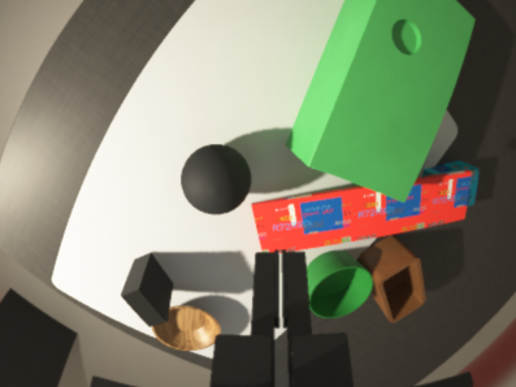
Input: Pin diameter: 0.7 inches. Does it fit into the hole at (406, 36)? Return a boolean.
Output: true
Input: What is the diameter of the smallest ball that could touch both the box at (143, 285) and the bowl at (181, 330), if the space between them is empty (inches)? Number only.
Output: 0.5
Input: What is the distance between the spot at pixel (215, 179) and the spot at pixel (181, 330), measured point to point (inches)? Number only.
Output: 9.0
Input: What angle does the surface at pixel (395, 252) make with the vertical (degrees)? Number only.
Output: 0
